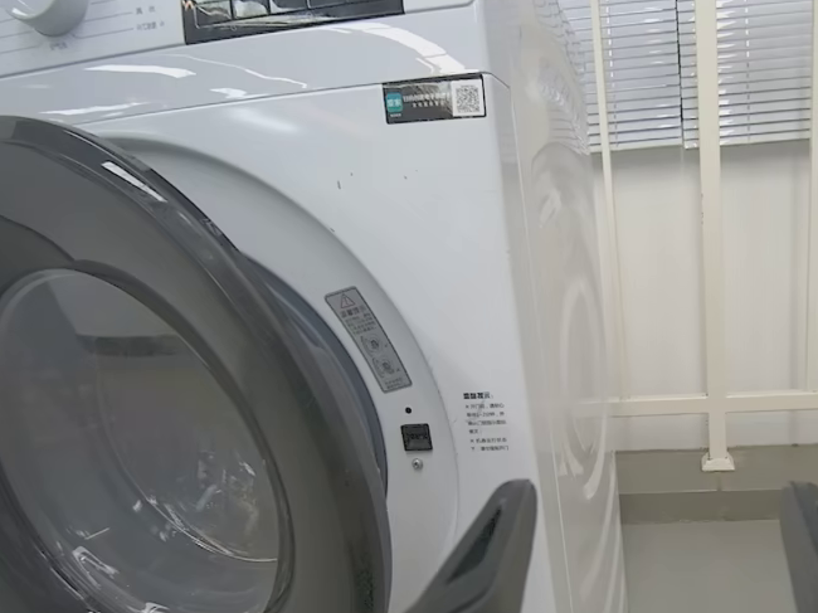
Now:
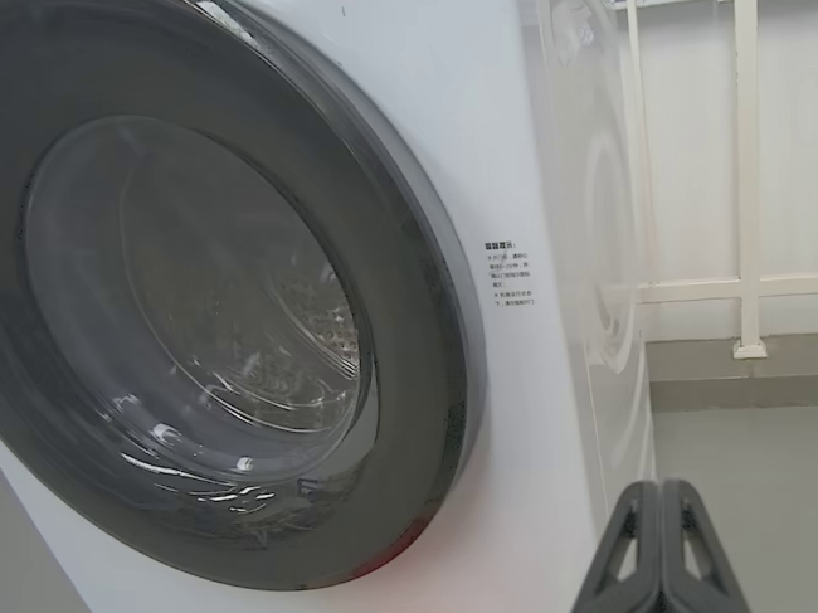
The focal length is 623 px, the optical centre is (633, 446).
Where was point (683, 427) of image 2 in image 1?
[653, 539]
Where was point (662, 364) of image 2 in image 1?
[632, 476]
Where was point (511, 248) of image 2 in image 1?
[488, 398]
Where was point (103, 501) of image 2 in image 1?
out of view
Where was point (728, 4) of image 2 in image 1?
[693, 151]
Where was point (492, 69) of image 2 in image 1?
[477, 239]
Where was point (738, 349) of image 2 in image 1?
[706, 461]
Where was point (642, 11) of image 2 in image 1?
[615, 155]
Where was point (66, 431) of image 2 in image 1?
[13, 563]
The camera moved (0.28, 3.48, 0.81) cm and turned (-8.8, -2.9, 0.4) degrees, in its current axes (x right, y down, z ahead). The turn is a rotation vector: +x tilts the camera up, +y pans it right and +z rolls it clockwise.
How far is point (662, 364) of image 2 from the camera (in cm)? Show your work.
In image 1: (632, 476)
Lens distortion: small
With the camera's turn undone = (632, 476) rotated by (8.8, 2.9, -0.4) degrees = (664, 380)
Disparity in y = 380 − 364 = 16 px
Pixels from centre = 380 − 446 = -66 px
Depth = (focal length × move down − pixels from centre × move ahead) / disparity = (623 × 3.48 − (-66) × 0.81) / 16 = (2168.04 − (-53.46)) / 16 = 2221.5 / 16 = 138.8 cm
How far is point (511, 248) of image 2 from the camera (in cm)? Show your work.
In image 1: (488, 398)
Lens distortion: small
With the camera's turn undone = (488, 398) rotated by (8.8, 2.9, -0.4) degrees = (517, 302)
Disparity in y = 302 − 248 = 54 px
Pixels from centre = 302 − 446 = -144 px
Depth = (focal length × move down − pixels from centre × move ahead) / disparity = (623 × 3.48 − (-144) × 0.81) / 54 = (2168.04 − (-116.64)) / 54 = 2284.68 / 54 = 42.3 cm
